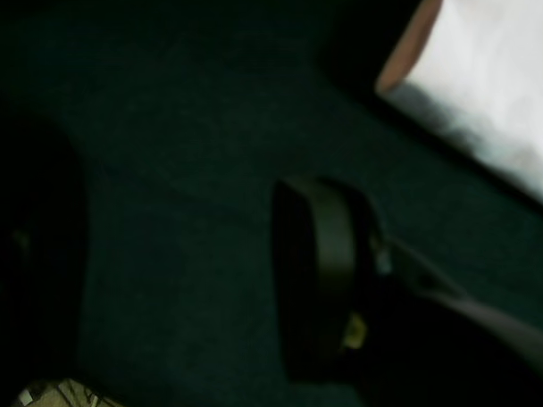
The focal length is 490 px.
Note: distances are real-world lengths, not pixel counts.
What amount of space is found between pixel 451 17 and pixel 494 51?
2.1cm

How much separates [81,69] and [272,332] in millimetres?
112

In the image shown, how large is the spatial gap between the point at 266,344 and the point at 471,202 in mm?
90

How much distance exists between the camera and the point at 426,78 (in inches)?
6.71

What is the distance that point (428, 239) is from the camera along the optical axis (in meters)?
0.185

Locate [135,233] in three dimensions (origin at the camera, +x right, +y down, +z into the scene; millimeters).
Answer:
(-47, 10, 161)

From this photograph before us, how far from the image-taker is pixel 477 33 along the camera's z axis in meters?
0.183

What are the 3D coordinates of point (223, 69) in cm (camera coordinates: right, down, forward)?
(-1.7, -4.7, 17.2)

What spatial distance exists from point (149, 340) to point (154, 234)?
0.036 meters

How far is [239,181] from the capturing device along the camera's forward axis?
17.0cm

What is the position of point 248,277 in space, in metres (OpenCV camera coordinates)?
(-0.008, 0.026, 0.168)

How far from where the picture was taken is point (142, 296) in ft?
0.523

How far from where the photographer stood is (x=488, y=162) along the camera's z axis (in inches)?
7.33

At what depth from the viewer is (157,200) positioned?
16.3 cm

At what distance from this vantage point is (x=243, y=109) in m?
0.172

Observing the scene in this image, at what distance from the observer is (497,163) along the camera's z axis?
186 millimetres

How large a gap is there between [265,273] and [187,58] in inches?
3.13

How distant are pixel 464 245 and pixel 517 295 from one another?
2.7 centimetres
